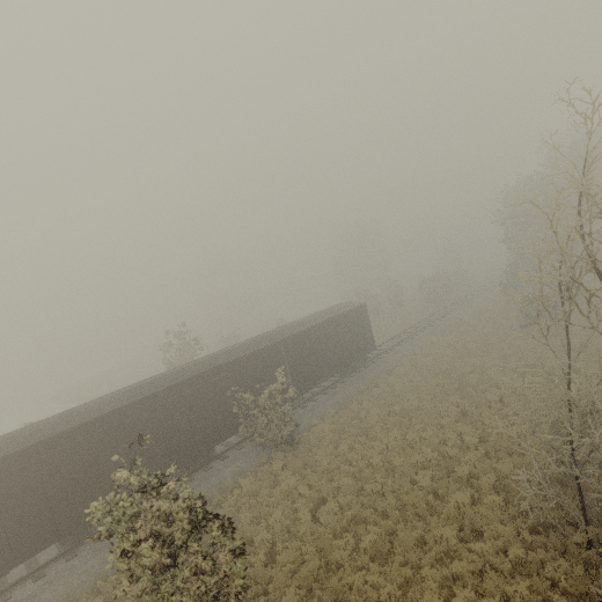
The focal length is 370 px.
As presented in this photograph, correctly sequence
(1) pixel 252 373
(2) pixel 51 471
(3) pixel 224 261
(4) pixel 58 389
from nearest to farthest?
(2) pixel 51 471 < (1) pixel 252 373 < (4) pixel 58 389 < (3) pixel 224 261

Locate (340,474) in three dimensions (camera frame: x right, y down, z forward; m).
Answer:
(1.64, 7.28, 15.65)

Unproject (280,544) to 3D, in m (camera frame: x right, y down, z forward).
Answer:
(-0.72, 8.32, 12.60)

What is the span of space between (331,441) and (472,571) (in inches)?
374

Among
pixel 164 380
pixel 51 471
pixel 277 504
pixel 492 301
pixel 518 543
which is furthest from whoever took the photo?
pixel 492 301

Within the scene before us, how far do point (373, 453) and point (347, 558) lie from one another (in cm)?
530

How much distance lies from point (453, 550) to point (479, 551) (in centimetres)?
80

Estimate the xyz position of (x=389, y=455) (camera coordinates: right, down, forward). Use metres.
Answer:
(3.81, 6.76, 16.37)

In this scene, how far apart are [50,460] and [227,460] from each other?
8107 mm

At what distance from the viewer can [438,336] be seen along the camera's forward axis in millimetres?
33630

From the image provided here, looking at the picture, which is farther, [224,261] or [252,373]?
[224,261]

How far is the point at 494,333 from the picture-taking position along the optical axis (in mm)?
29175

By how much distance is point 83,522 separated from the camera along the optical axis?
44.1ft

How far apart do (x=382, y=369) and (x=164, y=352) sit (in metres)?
17.5

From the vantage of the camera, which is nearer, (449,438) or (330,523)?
(330,523)

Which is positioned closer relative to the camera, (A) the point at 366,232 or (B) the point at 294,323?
(B) the point at 294,323

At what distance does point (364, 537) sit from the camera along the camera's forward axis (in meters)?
11.8

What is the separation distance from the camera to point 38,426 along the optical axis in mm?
13748
